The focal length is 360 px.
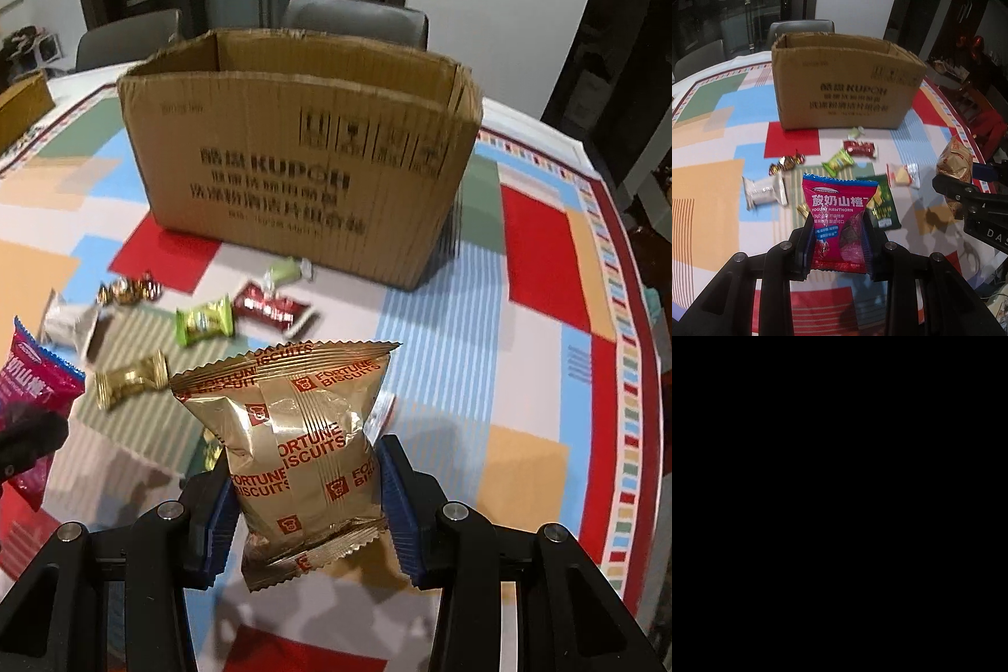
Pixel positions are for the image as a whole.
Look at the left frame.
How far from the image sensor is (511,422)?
0.237m

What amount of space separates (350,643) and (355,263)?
0.871ft

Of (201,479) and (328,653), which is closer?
(201,479)

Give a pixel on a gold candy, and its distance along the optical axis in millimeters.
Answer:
(130, 380), 218 millimeters

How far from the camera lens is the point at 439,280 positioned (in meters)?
0.289

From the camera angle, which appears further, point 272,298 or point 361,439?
point 272,298

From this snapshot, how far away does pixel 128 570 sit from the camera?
1.95 inches

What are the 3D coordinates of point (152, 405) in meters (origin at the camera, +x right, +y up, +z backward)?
(-0.127, -0.048, -0.220)

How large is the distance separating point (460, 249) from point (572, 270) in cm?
14.2

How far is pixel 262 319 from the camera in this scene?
9.71 inches

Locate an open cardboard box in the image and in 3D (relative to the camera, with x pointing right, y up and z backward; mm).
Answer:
[300,181], at (-21, 97, -209)

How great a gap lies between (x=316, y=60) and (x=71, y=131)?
0.455 m

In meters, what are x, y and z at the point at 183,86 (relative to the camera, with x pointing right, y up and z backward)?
(-0.087, 0.150, -0.158)

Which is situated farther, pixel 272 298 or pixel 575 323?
pixel 575 323

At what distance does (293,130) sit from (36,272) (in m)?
0.296

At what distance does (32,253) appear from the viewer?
272 mm

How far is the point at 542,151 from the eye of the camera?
44.7cm

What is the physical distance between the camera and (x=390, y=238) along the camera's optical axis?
23.1 centimetres

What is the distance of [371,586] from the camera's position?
0.180 metres
